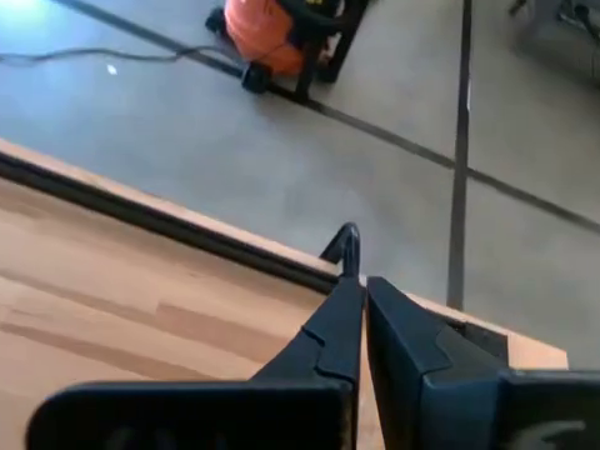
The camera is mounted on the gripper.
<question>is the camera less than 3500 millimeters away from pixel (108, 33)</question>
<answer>yes</answer>
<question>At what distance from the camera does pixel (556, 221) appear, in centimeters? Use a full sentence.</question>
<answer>The range from the camera to pixel (556, 221) is 204.5 centimeters.</answer>
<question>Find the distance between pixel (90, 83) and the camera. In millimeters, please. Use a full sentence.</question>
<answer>From the lens, pixel (90, 83) is about 1620 millimeters away.</answer>
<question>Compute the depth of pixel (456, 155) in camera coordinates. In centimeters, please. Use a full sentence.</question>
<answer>From where the picture was taken, pixel (456, 155) is about 206.8 centimeters away.</answer>
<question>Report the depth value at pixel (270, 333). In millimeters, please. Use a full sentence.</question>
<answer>Pixel (270, 333) is at a depth of 439 millimeters.</answer>
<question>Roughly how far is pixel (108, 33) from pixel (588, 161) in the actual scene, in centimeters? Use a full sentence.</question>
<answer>The distance of pixel (108, 33) from pixel (588, 161) is about 275.5 centimeters.</answer>
